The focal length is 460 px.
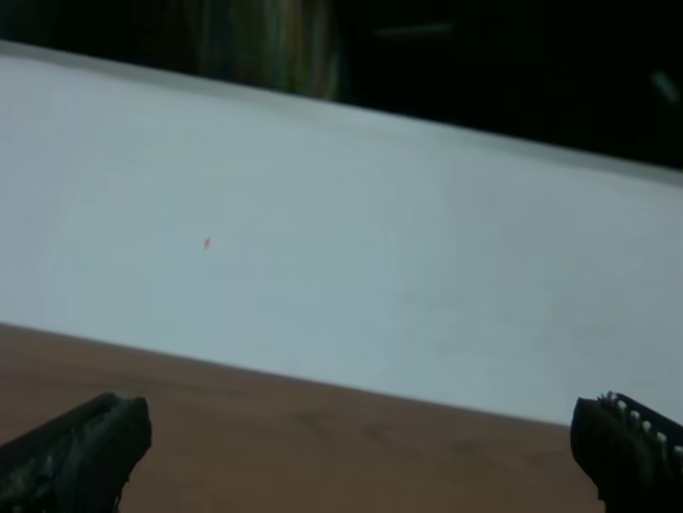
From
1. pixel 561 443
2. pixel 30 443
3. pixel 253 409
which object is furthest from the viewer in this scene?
pixel 561 443

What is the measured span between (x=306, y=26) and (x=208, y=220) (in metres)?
0.28

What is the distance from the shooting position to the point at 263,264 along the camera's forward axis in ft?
2.06

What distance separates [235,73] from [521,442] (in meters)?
0.60

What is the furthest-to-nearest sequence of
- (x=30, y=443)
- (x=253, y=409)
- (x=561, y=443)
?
(x=561, y=443) > (x=253, y=409) > (x=30, y=443)

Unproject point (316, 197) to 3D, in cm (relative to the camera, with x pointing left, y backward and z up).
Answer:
(3.2, -60.7, 7.7)

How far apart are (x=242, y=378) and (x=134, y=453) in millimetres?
542

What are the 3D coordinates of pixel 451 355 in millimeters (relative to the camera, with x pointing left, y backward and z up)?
(-154, -635, -137)

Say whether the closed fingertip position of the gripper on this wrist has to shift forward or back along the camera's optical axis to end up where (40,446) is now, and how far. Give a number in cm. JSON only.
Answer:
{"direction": "back", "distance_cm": 2.5}

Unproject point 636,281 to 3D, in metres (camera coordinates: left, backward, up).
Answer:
(-0.400, -0.602, -0.034)

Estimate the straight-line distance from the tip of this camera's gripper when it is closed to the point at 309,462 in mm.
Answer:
419

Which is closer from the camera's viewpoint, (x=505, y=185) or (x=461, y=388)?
(x=505, y=185)

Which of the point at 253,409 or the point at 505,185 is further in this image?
the point at 505,185

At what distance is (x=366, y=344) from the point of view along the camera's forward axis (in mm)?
639

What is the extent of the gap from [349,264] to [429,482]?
0.917ft

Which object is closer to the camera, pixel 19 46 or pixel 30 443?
pixel 30 443

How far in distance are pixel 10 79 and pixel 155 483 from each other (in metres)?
0.53

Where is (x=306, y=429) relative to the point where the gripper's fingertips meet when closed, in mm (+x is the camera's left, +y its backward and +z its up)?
(43, -434, -163)

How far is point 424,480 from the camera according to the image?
0.47m

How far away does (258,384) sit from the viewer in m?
0.61

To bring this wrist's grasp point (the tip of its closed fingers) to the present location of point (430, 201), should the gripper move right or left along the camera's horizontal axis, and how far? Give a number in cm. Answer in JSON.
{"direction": "right", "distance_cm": 11.2}

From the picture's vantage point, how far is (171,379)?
1.923ft

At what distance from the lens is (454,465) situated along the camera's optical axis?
507 mm

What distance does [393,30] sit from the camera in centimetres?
59.3

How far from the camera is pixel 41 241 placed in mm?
637

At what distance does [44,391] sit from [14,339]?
0.15 meters

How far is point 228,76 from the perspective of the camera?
0.61 meters
